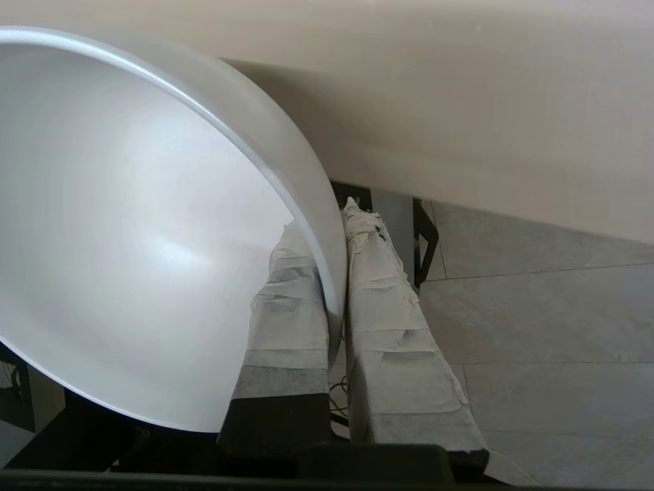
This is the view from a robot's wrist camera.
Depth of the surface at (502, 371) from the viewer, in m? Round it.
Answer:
1.43 meters, roughly.
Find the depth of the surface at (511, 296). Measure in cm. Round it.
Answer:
Depth: 127 centimeters.
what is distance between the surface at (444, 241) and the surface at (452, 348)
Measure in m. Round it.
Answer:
Close to 0.41 meters.
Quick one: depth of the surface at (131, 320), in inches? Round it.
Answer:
The camera is 6 inches from the surface at (131, 320).
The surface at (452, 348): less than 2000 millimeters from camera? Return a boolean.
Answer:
true
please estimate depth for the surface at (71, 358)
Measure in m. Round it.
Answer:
Depth: 0.14 meters.
